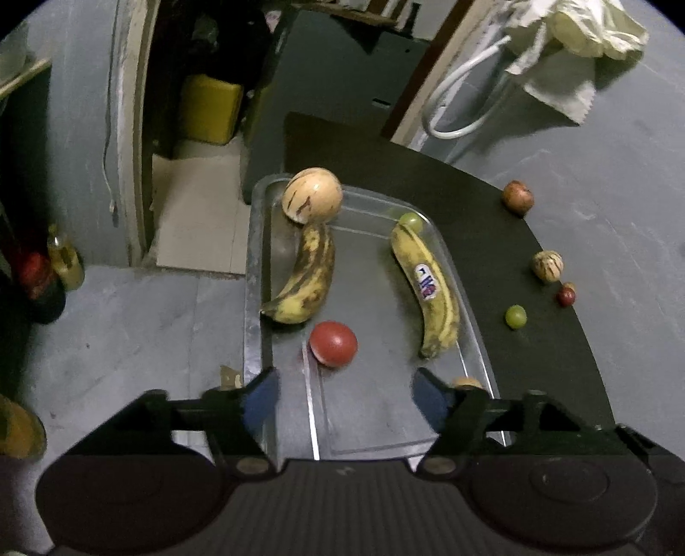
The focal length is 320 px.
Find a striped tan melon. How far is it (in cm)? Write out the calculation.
Position in the image: (312, 195)
Opposite edges: (281, 196), (342, 196)
Size in the image = 342 − 281 = 61 px
Actual size ≈ 5.3 cm
Distance from the camera = focal length × actual size / size in the image = 320 × 5.3 / 61 = 27.8 cm
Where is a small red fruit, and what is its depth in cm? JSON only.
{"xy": [566, 295], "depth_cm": 41.2}
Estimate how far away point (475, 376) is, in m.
0.26
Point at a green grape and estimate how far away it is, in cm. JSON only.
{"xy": [516, 316], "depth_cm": 31.7}
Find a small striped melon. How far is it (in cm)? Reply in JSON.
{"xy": [547, 265], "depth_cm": 40.3}
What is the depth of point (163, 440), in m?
0.06
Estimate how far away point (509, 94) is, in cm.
57.3
